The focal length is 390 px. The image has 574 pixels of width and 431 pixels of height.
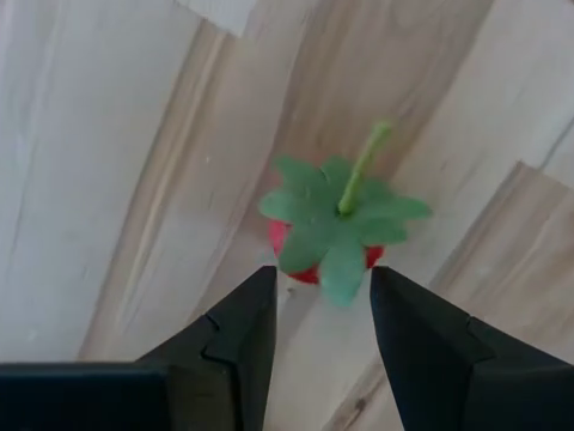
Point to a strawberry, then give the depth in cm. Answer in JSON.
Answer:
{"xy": [329, 234], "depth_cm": 10.8}

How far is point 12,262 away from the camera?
12.5 cm

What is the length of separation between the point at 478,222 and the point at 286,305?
0.070 metres

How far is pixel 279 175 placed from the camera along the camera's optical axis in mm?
117

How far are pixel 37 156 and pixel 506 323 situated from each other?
16.7cm

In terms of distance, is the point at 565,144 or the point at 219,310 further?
the point at 565,144

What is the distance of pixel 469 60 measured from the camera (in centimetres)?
10.5

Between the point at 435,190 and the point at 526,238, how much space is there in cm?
3.9

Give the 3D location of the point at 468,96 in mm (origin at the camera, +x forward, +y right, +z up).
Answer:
(109, 52, 34)

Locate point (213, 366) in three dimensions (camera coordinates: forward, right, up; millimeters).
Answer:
(56, -11, -22)

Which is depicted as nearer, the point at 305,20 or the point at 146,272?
the point at 305,20

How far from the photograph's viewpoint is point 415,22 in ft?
0.332

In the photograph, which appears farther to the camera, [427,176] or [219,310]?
[427,176]

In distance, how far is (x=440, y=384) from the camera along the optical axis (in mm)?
66

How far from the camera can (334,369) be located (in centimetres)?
14.7

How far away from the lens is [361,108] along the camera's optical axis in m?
0.110

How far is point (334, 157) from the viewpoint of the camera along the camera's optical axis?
11.3 centimetres

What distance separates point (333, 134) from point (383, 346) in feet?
0.195
